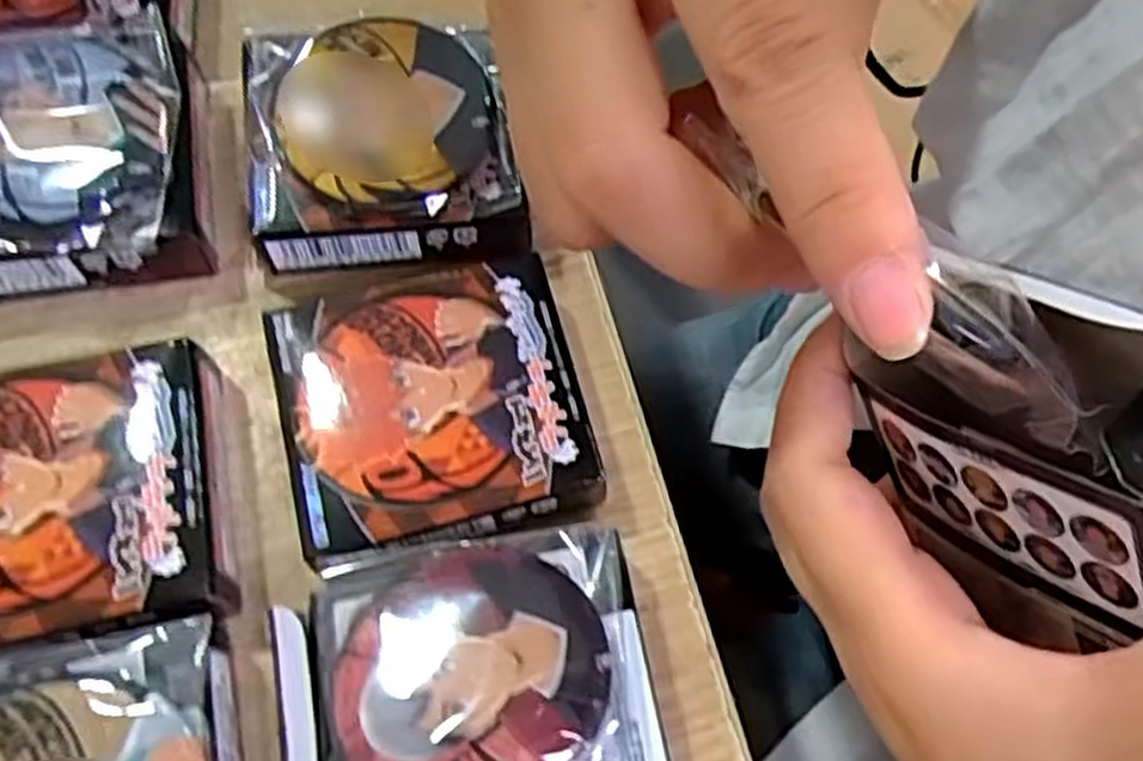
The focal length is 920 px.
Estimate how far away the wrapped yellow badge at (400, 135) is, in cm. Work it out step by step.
Opposite edges: (252, 121), (507, 121)
True span ≈ 6.8 cm
Span in the image = 507 - 252 = 255 px
Depth = focal length · true span / span in the image = 920 · 6.8 / 255 = 24.5 cm
